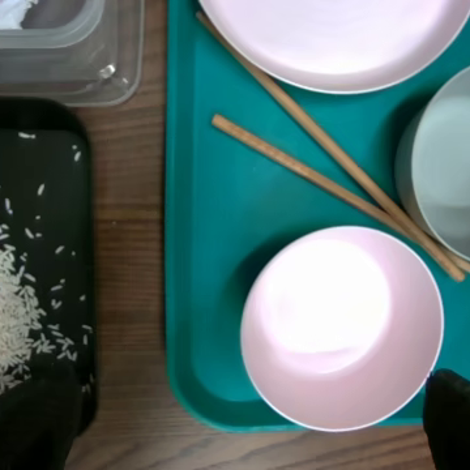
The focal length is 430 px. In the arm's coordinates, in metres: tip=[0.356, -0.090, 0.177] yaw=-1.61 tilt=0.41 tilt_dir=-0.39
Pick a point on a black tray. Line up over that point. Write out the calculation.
Black tray: at (13, 162)
Spot straight below the gripper: (211, 267)
Error right in the picture ≈ -0.119 m
Error up in the picture ≈ 0.065 m
Picture right, in the arm's axes = (cos(yaw), sin(yaw)) = (cos(-1.61), sin(-1.61)) = (-0.039, -0.999)
Picture up, in the arm's axes = (-sin(yaw), cos(yaw)) = (0.999, -0.039)
Move = error right × picture right + error up × picture up = -0.119 × (-0.039, -0.999) + 0.065 × (0.999, -0.039) = (0.070, 0.116) m
Target = tip + move = (0.356, -0.090) + (0.070, 0.116) = (0.426, 0.026) m
Distance to move = √(0.070² + 0.116²) = 0.135 m
Lined up before the move (within 0.02 m)? 0.135 ≥ 0.02, so no
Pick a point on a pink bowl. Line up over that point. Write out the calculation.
Pink bowl: at (345, 320)
Spot straight below the gripper: (211, 267)
Error right in the picture ≈ 0.090 m
Error up in the picture ≈ -0.037 m
Picture right, in the arm's axes = (cos(yaw), sin(yaw)) = (cos(-1.61), sin(-1.61)) = (-0.039, -0.999)
Picture up, in the arm's axes = (-sin(yaw), cos(yaw)) = (0.999, -0.039)
Move = error right × picture right + error up × picture up = 0.090 × (-0.039, -0.999) + (-0.037) × (0.999, -0.039) = (-0.040, -0.088) m
Target = tip + move = (0.356, -0.090) + (-0.040, -0.088) = (0.316, -0.178) m
Distance to move = √((-0.040)² + (-0.088)²) = 0.097 m
Lined up before the move (within 0.02 m)? 0.097 ≥ 0.02, so no
